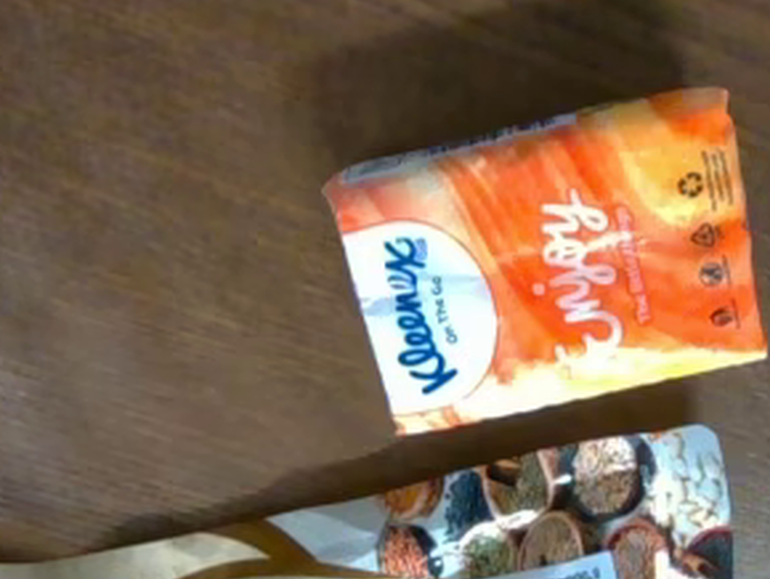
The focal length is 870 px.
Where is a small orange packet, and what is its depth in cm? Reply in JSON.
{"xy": [545, 240], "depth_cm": 15.7}
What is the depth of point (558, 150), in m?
0.155
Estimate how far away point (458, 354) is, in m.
0.162
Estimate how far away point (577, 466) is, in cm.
18.9
